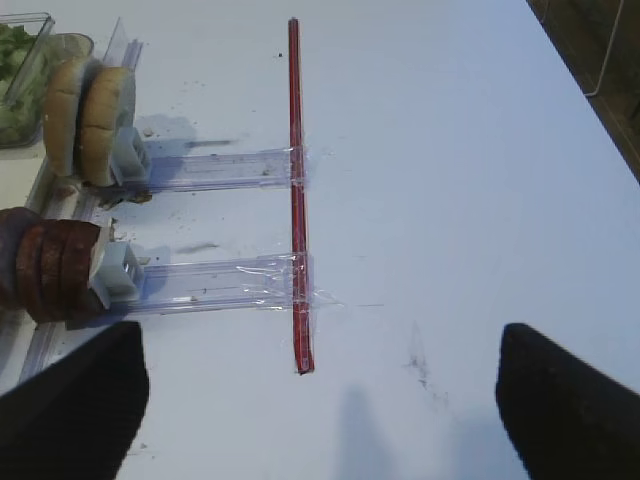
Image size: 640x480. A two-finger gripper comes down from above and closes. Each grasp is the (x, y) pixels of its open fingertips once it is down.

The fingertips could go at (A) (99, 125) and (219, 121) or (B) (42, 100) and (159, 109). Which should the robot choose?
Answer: B

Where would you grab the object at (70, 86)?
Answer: [[40, 109], [146, 121]]

